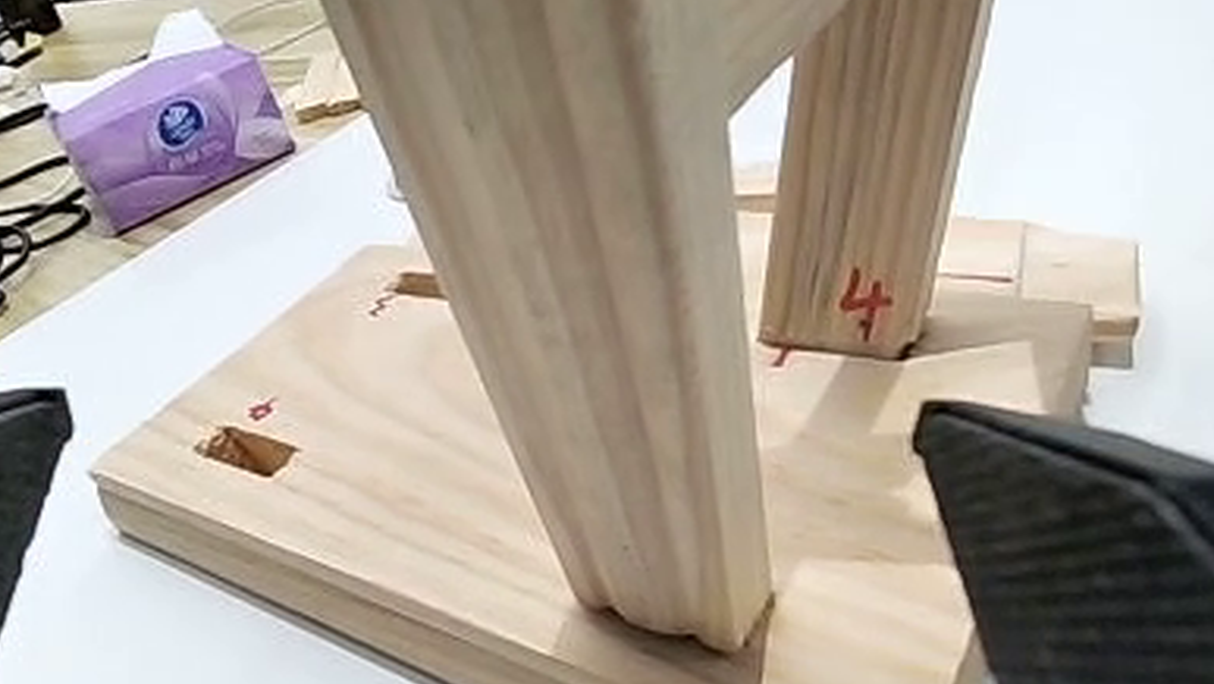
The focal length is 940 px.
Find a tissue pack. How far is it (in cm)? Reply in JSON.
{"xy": [189, 120], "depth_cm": 52.6}
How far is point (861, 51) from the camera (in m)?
0.168
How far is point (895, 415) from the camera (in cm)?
18.1
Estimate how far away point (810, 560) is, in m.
0.153
